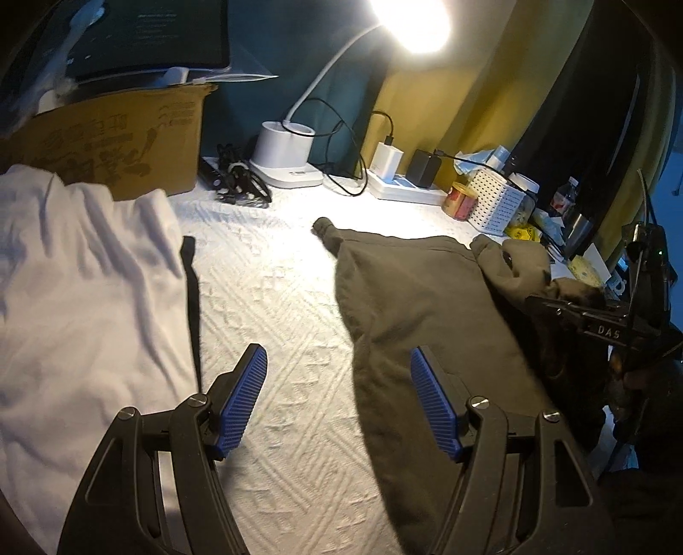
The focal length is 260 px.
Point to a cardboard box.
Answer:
[115,136]

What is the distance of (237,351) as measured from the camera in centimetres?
15.6

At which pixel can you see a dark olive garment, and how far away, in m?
(427, 307), 0.225 m

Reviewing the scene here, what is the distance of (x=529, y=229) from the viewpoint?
0.488m

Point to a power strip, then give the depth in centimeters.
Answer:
[406, 187], 42.7 centimeters

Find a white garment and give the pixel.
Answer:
(85, 298)

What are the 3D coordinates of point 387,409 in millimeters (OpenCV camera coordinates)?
(31, 84, 155)

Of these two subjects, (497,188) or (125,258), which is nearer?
(125,258)

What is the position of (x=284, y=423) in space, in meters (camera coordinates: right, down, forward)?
(-0.032, 0.082, 0.134)

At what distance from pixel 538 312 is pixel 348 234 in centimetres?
22.2

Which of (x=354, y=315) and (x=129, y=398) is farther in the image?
(x=354, y=315)

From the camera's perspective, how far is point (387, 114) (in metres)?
0.370

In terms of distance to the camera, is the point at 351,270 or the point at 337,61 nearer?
the point at 351,270

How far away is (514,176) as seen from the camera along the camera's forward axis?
1.460 ft

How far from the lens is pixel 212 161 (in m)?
0.335

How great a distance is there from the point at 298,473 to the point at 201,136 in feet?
1.394

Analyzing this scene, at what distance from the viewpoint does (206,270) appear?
0.194 m

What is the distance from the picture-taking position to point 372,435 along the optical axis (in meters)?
0.142

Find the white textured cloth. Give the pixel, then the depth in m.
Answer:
[278, 298], 0.200 m

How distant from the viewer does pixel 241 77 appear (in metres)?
0.193

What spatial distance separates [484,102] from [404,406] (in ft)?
1.847

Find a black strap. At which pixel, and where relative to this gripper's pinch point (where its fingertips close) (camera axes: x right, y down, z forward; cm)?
(192, 290), offset (-10.9, -2.8, 4.1)

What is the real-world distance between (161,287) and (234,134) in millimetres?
298
